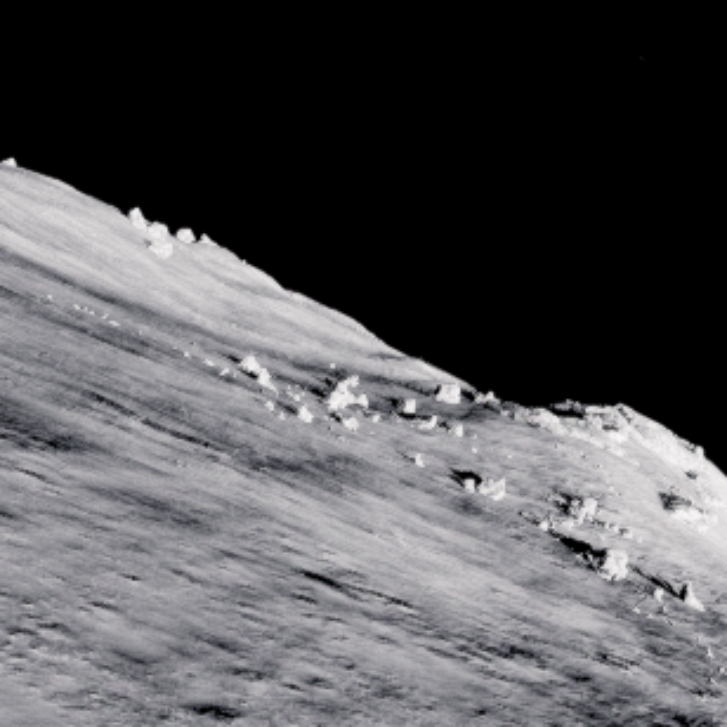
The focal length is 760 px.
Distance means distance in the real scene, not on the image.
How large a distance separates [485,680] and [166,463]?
955cm

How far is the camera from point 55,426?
19.2 metres

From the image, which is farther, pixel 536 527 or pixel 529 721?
pixel 536 527

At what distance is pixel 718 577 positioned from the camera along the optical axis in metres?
61.1

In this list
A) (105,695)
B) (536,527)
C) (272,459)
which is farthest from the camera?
(536,527)

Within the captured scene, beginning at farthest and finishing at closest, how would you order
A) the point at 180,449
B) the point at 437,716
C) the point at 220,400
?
1. the point at 220,400
2. the point at 180,449
3. the point at 437,716

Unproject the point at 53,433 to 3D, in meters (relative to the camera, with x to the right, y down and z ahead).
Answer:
(-6.50, 1.39, 18.48)

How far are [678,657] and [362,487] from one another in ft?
44.5

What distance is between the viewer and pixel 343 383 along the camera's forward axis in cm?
7796

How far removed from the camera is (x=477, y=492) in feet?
166

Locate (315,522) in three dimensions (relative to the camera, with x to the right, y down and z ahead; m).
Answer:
(-1.07, 4.26, 22.01)

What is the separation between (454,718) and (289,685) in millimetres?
3192

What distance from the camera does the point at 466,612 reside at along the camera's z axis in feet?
67.6

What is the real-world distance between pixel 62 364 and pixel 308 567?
13.4m

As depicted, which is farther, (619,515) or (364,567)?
(619,515)

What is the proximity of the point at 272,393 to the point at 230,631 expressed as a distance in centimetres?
3949

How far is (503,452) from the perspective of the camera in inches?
2901

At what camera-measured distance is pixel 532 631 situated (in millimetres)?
21840

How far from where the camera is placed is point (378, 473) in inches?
1527

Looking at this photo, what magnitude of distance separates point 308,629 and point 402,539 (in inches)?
476

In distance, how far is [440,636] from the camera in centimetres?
1720

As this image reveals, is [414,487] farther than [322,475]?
Yes

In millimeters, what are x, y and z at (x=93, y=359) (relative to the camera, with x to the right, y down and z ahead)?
(-9648, -327, 30905)
